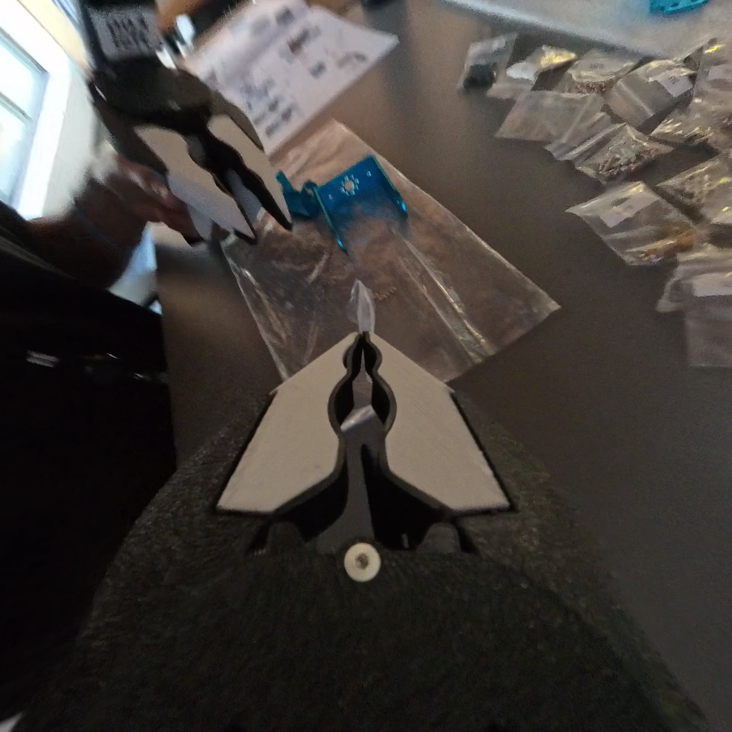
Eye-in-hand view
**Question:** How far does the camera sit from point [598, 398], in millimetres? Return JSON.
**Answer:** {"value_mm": 157}

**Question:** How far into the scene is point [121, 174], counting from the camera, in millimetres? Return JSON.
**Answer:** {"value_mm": 256}

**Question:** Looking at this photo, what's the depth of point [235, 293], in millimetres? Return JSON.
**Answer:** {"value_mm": 285}

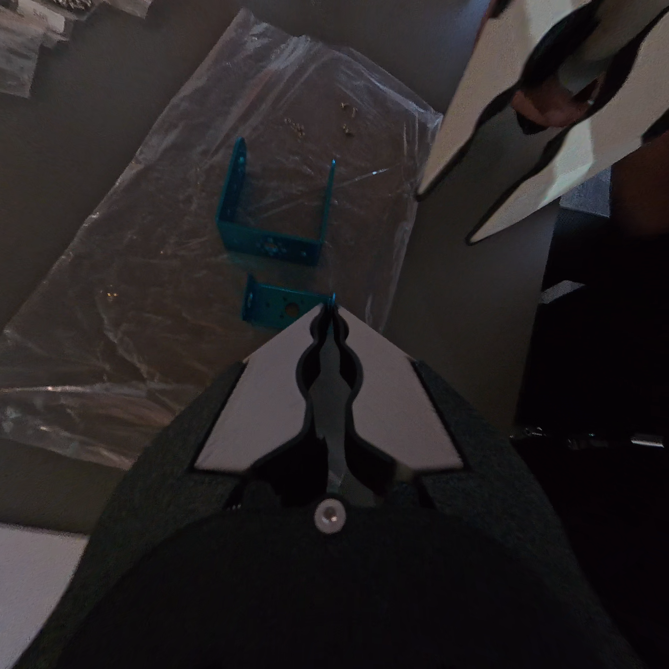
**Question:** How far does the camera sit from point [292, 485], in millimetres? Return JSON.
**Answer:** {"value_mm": 138}

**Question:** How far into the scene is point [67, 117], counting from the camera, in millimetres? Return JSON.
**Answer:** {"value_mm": 165}

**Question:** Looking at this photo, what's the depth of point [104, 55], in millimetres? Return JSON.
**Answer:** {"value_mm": 181}

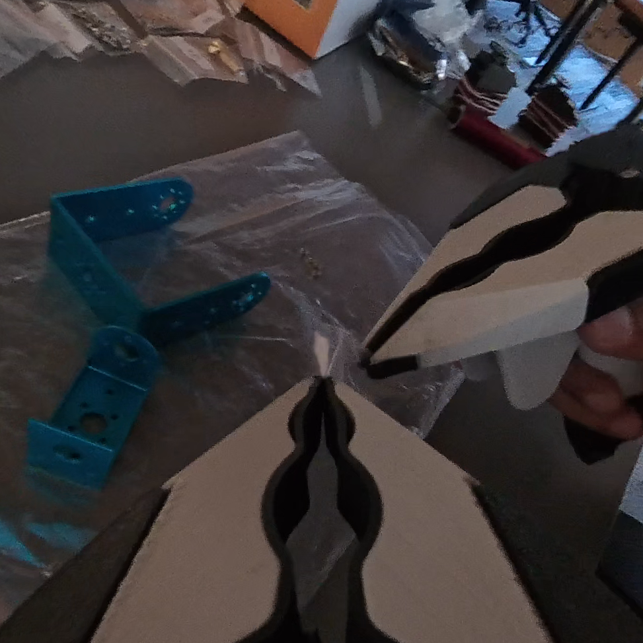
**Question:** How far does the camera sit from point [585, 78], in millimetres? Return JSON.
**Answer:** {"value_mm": 4601}

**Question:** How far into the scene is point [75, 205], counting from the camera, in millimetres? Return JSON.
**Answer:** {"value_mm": 208}

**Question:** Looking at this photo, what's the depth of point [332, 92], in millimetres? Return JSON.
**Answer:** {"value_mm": 418}

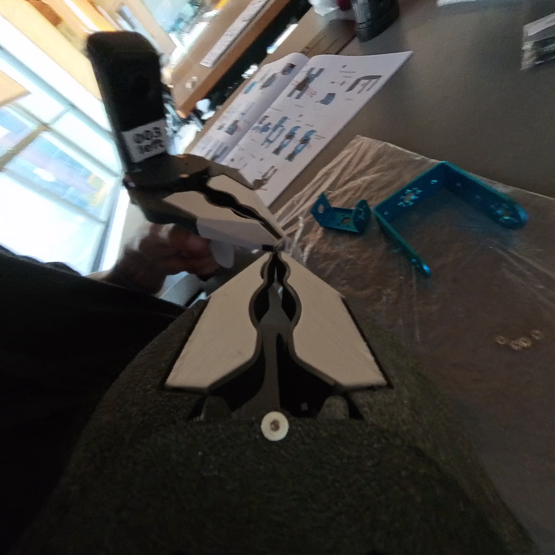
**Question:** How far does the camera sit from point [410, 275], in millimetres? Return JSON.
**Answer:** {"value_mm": 166}

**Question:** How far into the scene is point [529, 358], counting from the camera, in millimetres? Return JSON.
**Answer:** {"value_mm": 117}

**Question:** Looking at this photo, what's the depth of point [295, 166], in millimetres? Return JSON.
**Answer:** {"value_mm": 304}

